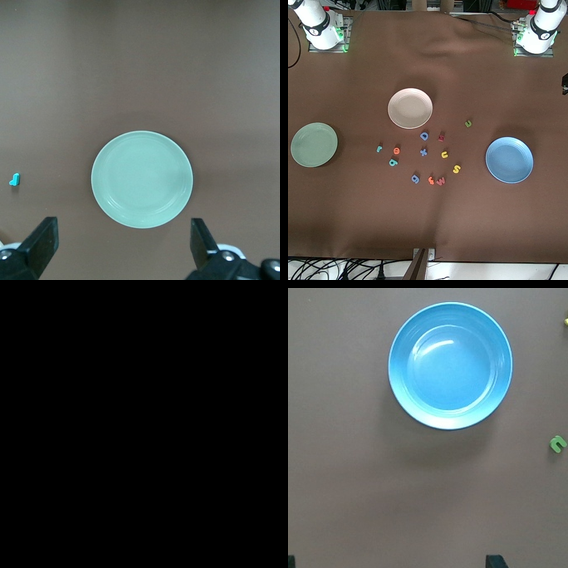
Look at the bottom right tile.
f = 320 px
which direction should the robot hand go, and how much, to face the blue plate at 449,365 straight on
Give it in millimetres. 71 mm to the right / 152 mm up.
